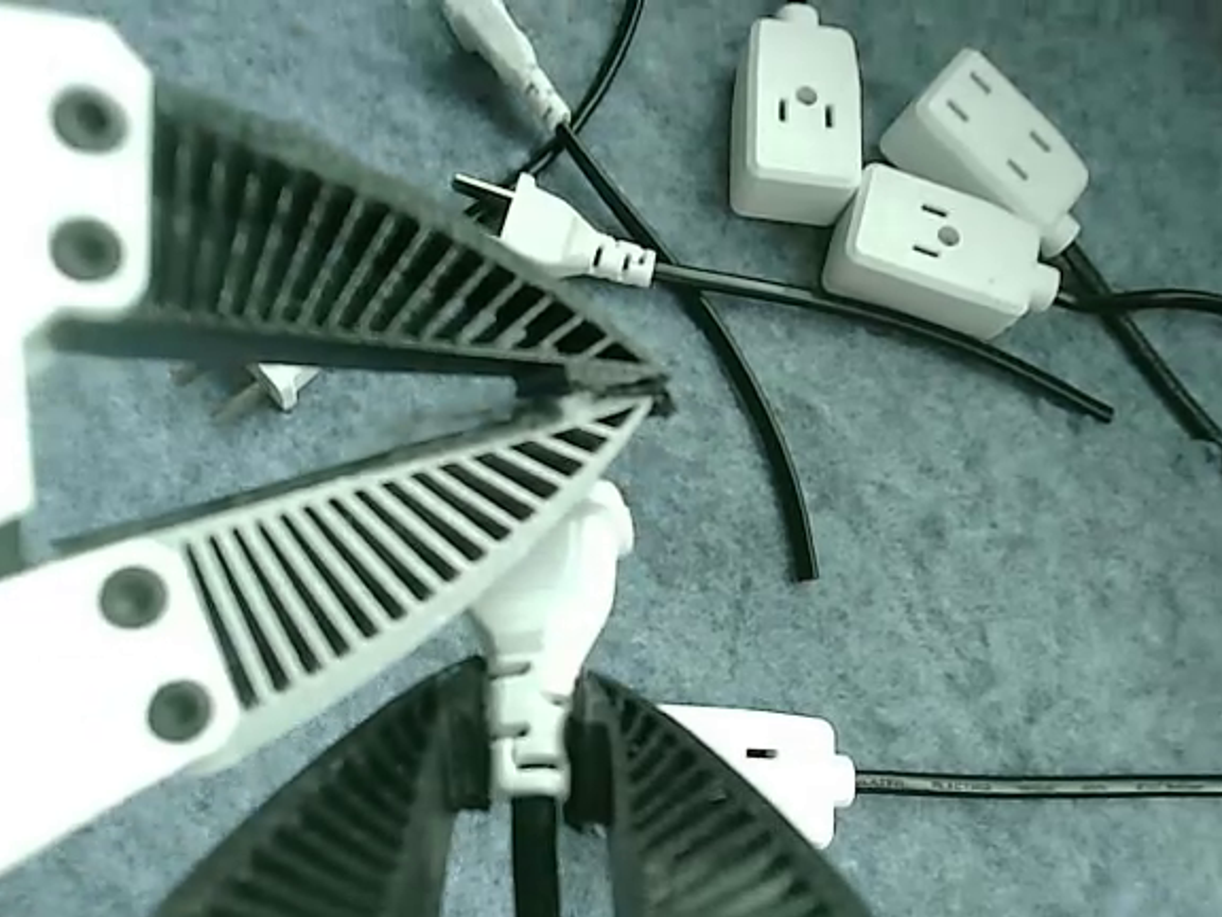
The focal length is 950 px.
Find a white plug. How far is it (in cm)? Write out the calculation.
Pixel: (972, 136)
Edge pixels: (921, 93), (1072, 237)
Span in the image = √((1072 - 921)² + (237 - 93)²) = 209 px
Physical span ≈ 5.5 cm
Distance from the camera = focal length × physical span / span in the image = 950 × 5.5 / 209 = 25.0 cm
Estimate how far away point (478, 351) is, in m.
0.102
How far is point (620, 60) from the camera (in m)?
0.251
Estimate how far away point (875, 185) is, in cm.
23.7
